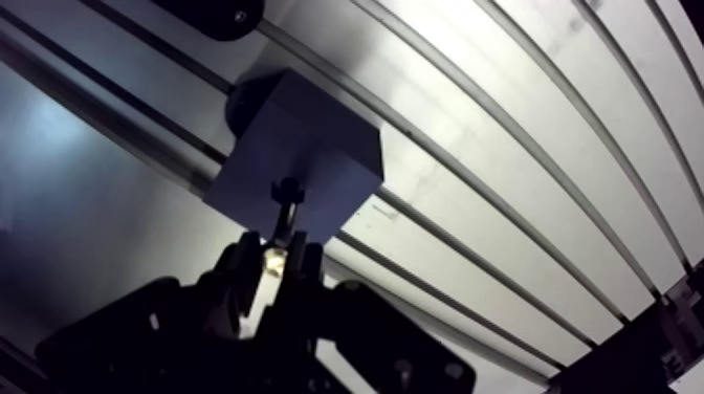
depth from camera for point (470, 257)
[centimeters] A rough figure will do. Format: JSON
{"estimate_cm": 33}

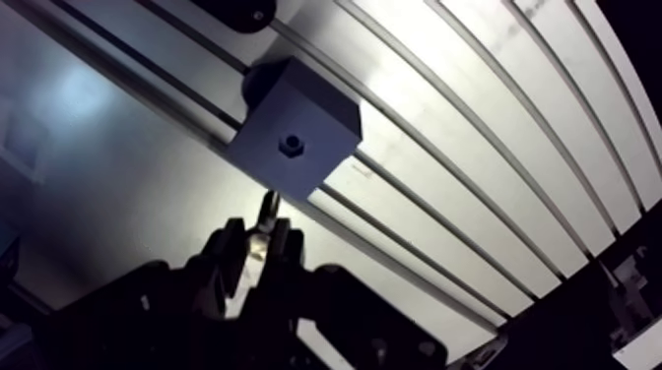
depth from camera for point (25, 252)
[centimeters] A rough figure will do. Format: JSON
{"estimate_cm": 45}

